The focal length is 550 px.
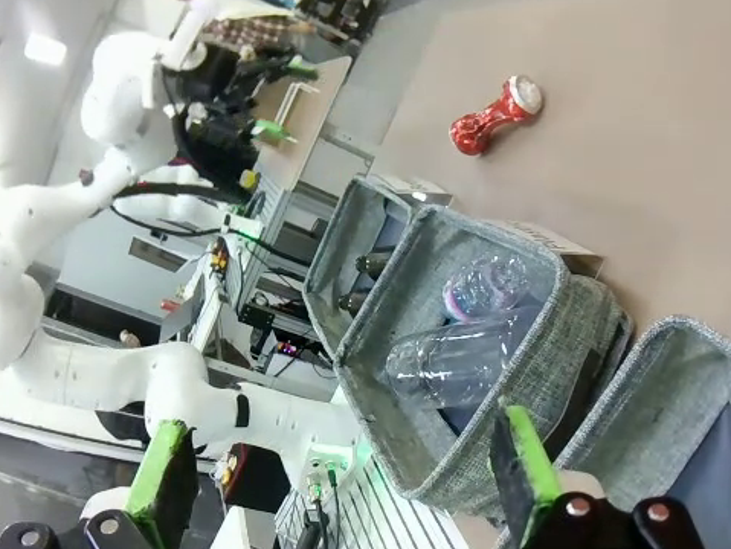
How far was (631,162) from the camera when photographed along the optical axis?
1.539 feet

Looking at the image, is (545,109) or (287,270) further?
(287,270)

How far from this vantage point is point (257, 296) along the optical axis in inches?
92.61

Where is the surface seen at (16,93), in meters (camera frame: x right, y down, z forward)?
(-2.477, -1.311, 3.265)

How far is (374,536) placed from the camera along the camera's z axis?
33.42 inches

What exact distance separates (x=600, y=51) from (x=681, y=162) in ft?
0.675

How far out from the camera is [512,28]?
2.435 ft

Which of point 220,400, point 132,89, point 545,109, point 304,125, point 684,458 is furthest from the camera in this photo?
point 304,125

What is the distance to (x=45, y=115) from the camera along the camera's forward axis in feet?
12.975

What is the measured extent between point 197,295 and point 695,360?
2.651 meters

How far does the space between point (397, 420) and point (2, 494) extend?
13.046ft

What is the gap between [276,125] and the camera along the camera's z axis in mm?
2309

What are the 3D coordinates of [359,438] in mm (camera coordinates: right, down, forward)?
(-9, 303, 994)

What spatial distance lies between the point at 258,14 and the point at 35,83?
196.7 centimetres

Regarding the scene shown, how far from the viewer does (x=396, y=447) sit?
507 millimetres

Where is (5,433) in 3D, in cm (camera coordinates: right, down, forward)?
(-274.6, 123.1, 350.1)

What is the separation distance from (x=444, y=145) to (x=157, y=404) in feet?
2.033

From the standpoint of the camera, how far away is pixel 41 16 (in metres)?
3.176

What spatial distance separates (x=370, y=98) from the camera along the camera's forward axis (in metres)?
3.874

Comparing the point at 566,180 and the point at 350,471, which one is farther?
the point at 350,471

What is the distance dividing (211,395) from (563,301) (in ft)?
2.256

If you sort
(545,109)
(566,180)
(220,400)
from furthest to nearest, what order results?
(220,400) → (545,109) → (566,180)
